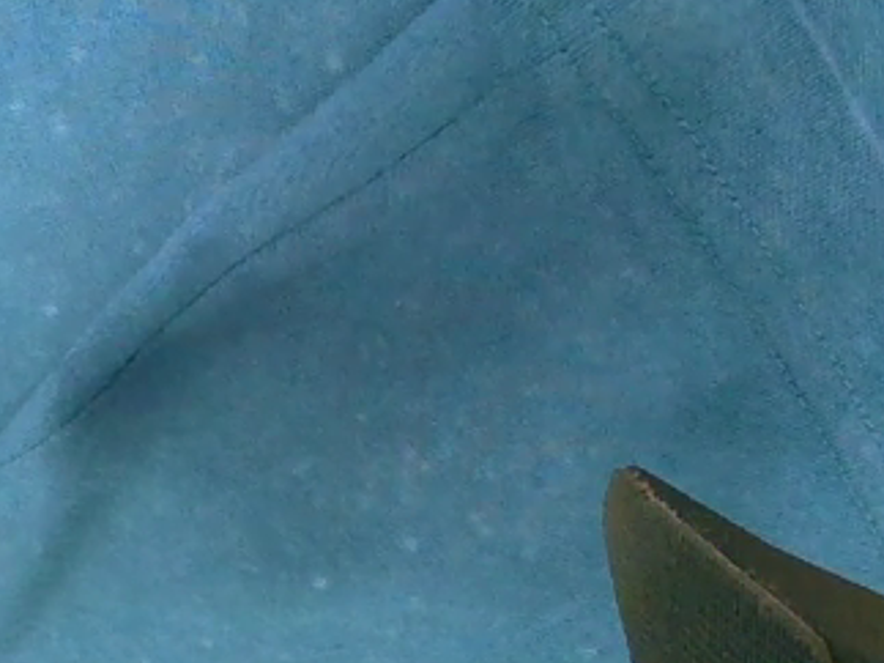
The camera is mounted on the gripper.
Operator: Robot self-check: advance 22 millimetres in gripper direction; still short of the blue cloth near 296,130?
Robot: yep
Operator: Is the gripper's aim off the blue cloth near 296,130 by no more than 40 millimetres?
Robot: yep
